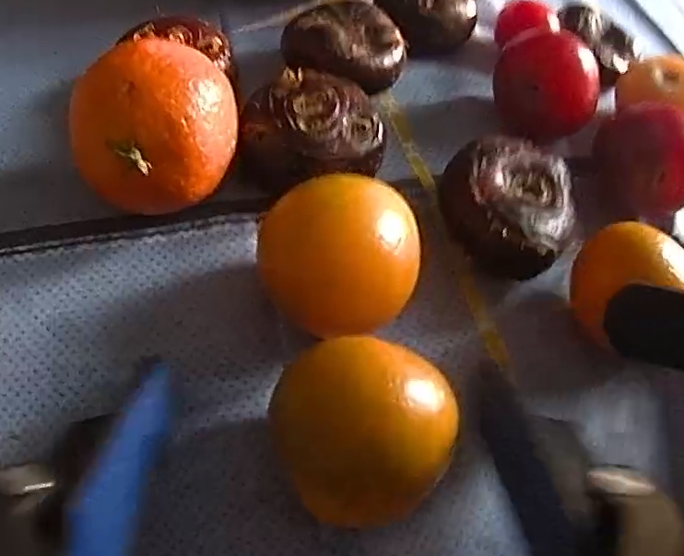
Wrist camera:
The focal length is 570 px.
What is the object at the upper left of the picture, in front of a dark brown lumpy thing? It looks like a small orange citrus fruit, such as a mandarin, with a bit of green stem on it.
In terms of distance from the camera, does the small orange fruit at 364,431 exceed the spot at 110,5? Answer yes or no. no
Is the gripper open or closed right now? The gripper is open, with its two fingers spread well apart.
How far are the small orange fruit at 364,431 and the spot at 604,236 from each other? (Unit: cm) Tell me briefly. Just about 8.6 cm.
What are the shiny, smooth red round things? They look like small red fruits, perhaps plums or cherry tomatoes.
